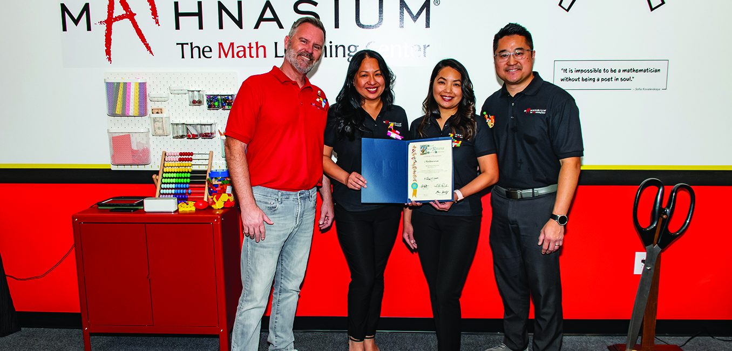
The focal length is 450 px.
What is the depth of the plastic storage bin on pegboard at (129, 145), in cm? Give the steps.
Edges: (109, 147), (150, 147)
True size ≈ 28.2 cm
Size in pixels = 150 - 109 = 41 px
Distance from the camera = focal length * true size / size in pixels = 450 * 28.2 / 41 = 309.5 cm
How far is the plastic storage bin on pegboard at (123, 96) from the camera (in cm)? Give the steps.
Edges: (106, 98), (147, 98)
True size ≈ 27.7 cm
Size in pixels = 147 - 106 = 41 px
Distance from the camera = focal length * true size / size in pixels = 450 * 27.7 / 41 = 304.0 cm
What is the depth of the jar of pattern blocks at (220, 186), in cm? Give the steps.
Edges: (220, 169), (220, 208)
True size ≈ 25.9 cm
Size in pixels = 208 - 169 = 39 px
Distance from the camera = focal length * true size / size in pixels = 450 * 25.9 / 39 = 298.8 cm
